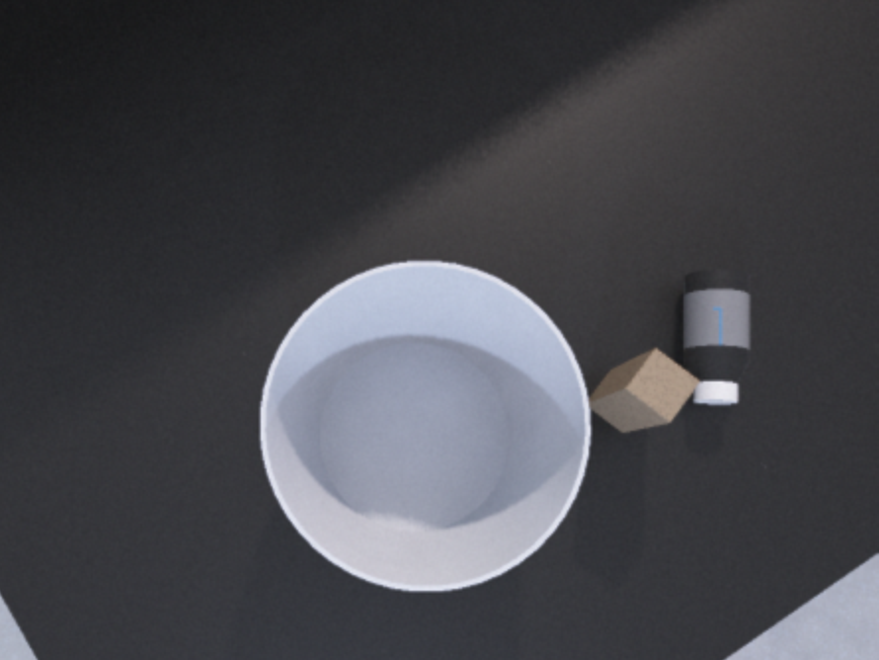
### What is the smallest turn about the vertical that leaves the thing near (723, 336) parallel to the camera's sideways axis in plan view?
87°

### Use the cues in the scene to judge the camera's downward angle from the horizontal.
79°

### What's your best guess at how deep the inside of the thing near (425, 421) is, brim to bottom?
14.5cm

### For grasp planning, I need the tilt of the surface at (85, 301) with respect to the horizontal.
0°

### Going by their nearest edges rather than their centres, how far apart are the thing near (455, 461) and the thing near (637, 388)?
3.9cm

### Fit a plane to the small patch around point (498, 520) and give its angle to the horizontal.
79°

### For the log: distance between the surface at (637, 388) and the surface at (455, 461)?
15.6cm

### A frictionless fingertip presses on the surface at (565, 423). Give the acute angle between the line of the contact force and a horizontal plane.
7°

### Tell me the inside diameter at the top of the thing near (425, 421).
19.0cm

